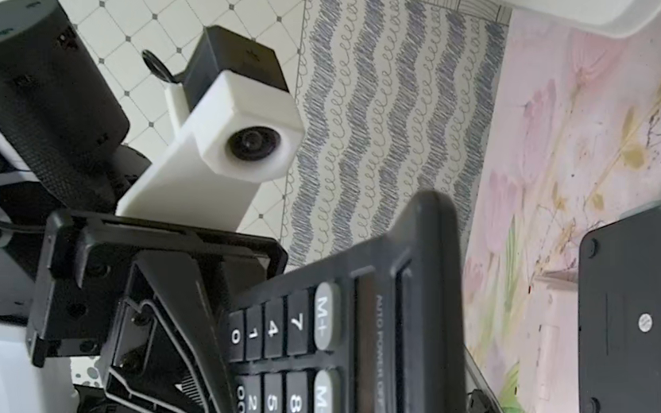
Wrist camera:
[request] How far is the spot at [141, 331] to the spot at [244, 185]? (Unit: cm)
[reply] approx. 7.3 cm
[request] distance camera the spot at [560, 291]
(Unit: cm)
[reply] approx. 38.6 cm
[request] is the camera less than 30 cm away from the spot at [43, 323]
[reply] yes
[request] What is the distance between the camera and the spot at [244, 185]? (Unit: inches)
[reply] approx. 10.2 in
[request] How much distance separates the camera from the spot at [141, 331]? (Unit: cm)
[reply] approx. 24.1 cm
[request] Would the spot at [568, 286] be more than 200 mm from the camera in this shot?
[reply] yes
